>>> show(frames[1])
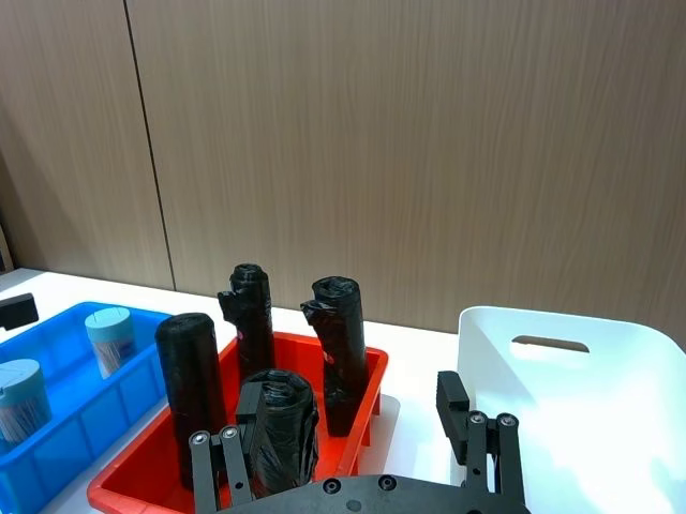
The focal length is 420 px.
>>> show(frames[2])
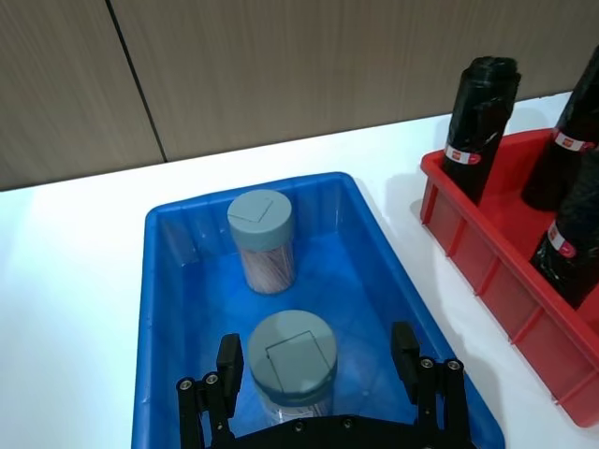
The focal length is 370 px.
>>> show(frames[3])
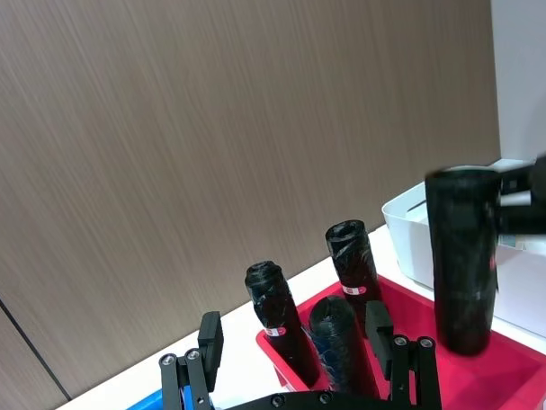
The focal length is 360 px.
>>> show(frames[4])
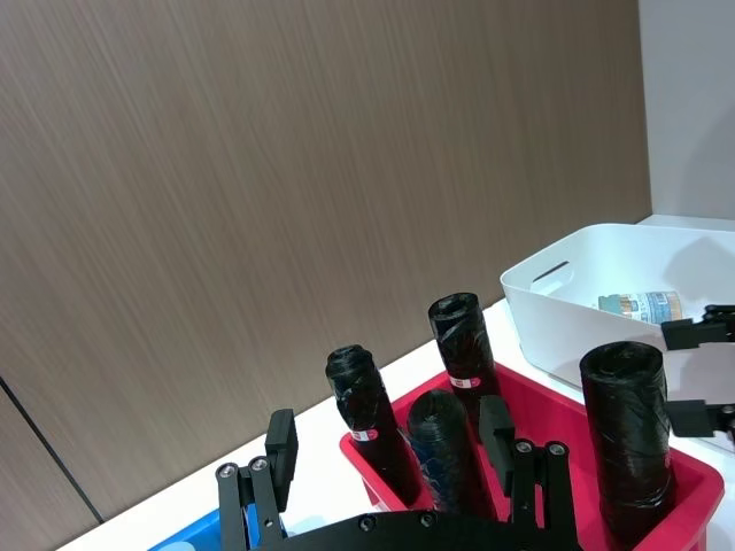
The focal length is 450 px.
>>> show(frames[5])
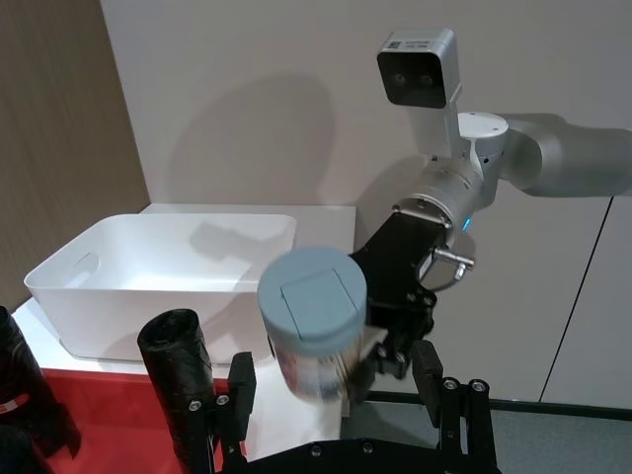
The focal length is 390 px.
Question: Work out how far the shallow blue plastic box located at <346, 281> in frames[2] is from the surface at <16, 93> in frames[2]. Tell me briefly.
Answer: Roughly 38.7 cm in a straight line.

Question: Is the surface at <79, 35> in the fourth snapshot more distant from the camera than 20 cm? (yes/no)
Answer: Yes.

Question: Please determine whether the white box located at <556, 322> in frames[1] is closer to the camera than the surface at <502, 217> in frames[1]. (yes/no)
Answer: Yes.

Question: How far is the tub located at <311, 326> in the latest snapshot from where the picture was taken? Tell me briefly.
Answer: That's 16.6 cm.

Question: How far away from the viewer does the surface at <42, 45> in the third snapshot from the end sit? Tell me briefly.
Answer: That's 43.0 cm.

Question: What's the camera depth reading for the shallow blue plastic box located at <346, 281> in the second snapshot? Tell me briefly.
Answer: 32.2 cm or so.

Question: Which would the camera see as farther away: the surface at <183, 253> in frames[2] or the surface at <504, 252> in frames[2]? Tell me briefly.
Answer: The surface at <183, 253> in frames[2] is further.

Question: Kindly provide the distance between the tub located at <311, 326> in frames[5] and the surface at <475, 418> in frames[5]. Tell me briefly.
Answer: Roughly 7.1 cm.

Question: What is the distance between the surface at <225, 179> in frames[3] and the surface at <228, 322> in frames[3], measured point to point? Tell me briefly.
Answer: That's roughly 23.4 cm.

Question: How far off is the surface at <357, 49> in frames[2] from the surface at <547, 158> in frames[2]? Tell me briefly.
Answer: approx 24.4 cm

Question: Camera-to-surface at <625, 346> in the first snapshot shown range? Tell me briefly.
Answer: It's about 42.1 cm away.

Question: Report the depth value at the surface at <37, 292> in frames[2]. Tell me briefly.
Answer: About 33.2 cm from the camera.

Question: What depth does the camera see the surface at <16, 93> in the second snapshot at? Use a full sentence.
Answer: The surface at <16, 93> in the second snapshot sits about 37.9 cm away.

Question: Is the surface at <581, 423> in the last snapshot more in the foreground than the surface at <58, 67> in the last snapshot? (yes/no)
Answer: No.

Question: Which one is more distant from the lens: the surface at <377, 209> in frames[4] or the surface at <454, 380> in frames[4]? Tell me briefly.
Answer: My answer is the surface at <377, 209> in frames[4].

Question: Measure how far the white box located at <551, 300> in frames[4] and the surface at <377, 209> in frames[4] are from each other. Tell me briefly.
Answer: They're about 25.0 cm apart.

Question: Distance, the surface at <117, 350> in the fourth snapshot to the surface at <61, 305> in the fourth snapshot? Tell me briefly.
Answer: ~7.2 cm

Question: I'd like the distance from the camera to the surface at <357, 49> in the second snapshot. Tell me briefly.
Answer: The depth is 44.6 cm.

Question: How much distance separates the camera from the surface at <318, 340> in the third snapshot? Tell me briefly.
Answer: 26.6 cm or so.

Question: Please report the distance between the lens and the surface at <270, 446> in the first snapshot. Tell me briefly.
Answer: 24.8 cm or so.

